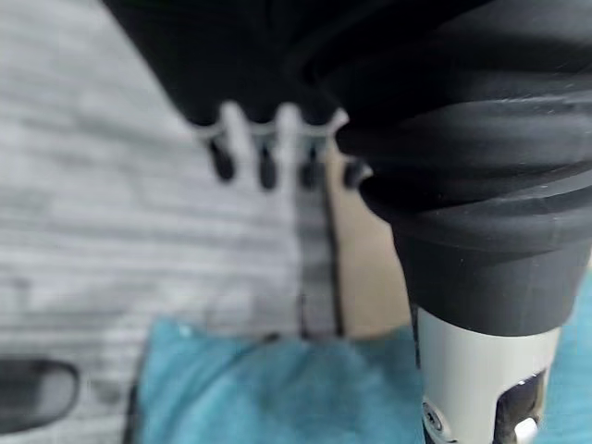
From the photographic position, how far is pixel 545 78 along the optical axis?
0.190 feet

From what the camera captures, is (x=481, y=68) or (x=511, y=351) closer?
(x=481, y=68)

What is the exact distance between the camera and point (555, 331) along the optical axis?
3.75 inches

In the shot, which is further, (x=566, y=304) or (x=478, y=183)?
(x=566, y=304)

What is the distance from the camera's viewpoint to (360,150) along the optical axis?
0.256 feet

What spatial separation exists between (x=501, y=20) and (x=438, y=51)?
0.018 m

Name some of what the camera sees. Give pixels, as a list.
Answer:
- blue cushion (277, 388)

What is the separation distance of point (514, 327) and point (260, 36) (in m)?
0.111

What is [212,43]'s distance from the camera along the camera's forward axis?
0.087m

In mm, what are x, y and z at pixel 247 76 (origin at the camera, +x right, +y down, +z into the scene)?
(-19, -57, 103)

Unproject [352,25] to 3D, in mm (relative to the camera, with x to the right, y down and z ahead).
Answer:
(13, -55, 75)

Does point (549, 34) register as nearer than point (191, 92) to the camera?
Yes

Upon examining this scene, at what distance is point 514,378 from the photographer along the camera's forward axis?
3.63 inches

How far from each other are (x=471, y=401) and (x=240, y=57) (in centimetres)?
15.3

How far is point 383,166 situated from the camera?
0.077 metres

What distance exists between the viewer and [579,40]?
0.061m

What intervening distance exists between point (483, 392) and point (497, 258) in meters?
0.055

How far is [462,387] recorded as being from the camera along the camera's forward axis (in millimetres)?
105
